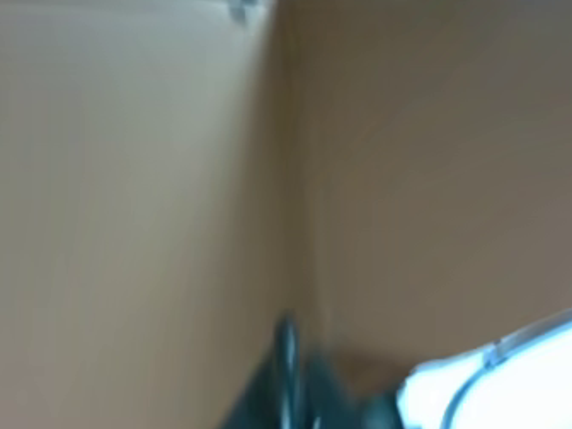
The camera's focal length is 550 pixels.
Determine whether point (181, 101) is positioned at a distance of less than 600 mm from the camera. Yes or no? No
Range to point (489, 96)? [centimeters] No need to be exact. 92 cm
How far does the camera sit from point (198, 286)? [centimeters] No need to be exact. 94 cm
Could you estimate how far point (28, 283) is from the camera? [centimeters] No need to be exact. 69 cm
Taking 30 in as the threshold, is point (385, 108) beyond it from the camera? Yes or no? Yes
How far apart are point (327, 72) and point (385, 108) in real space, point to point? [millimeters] 141 mm
